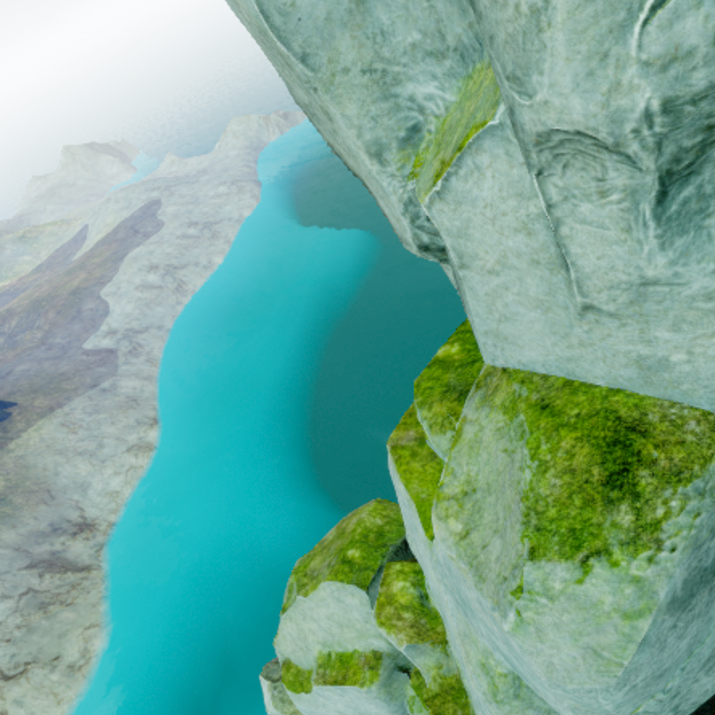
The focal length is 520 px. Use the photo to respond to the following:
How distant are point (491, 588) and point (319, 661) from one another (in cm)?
837

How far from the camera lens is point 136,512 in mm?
26274

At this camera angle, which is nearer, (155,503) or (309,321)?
(155,503)

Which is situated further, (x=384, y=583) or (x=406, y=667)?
(x=406, y=667)

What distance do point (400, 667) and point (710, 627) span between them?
710 cm

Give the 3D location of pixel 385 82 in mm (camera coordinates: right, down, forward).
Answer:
(140, -1409, 2814)

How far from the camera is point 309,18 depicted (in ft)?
8.57

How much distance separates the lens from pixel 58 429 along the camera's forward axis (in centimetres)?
2898

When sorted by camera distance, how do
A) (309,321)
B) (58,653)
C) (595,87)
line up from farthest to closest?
(309,321)
(58,653)
(595,87)

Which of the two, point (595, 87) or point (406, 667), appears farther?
point (406, 667)

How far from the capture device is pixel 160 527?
2527cm

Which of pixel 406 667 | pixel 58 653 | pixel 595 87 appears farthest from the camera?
pixel 58 653

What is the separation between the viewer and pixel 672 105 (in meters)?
1.56

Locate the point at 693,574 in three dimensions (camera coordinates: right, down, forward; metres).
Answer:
(1.78, 1.16, 2.70)

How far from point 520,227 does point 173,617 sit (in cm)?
2456

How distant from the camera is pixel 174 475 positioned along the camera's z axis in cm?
2753

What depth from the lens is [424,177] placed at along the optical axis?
2894 millimetres

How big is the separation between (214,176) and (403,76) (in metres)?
58.8

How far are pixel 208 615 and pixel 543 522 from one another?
23737 mm

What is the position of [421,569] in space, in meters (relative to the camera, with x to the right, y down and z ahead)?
(0.88, 2.97, 6.99)

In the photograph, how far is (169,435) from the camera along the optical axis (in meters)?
30.0

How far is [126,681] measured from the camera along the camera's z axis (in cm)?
1988

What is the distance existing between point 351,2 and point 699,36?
1675 mm
